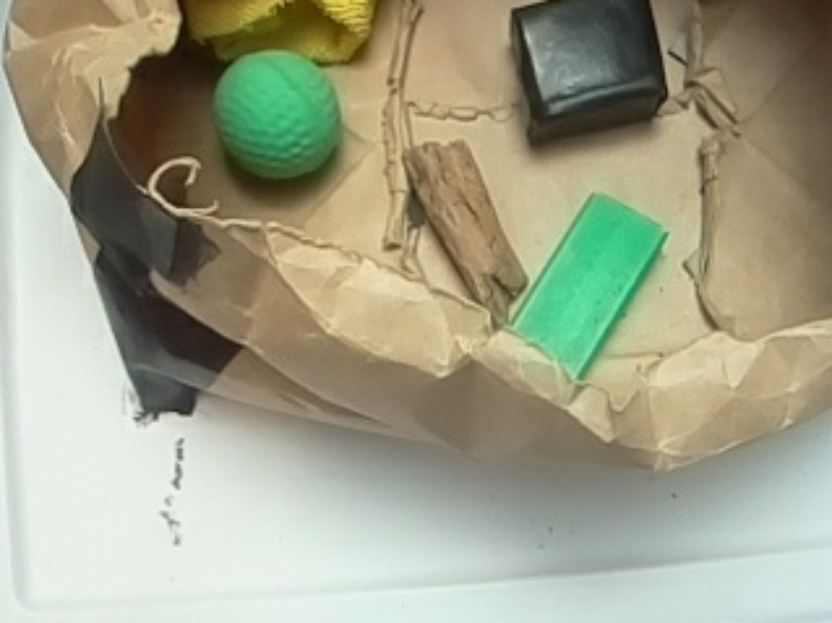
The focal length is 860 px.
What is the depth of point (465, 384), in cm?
18.9
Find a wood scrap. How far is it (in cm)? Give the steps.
Pixel: (468, 217)
Edges: (440, 242), (497, 216)
Size in pixels = √((497 − 440)² + (242 − 216)²) = 63 px
Real size ≈ 2.1 cm
Distance from the camera = focal length × real size ÷ size in pixels = 860 × 2.1 ÷ 63 = 28.7 cm
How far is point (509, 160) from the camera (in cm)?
29.8
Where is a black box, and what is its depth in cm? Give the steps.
Pixel: (585, 61)
Edges: (520, 76), (658, 47)
Size in pixels = √((658 − 520)² + (76 − 47)²) = 141 px
Real size ≈ 4.7 cm
Distance from the camera = focal length × real size ÷ size in pixels = 860 × 4.7 ÷ 141 = 28.7 cm
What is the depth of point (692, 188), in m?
0.296
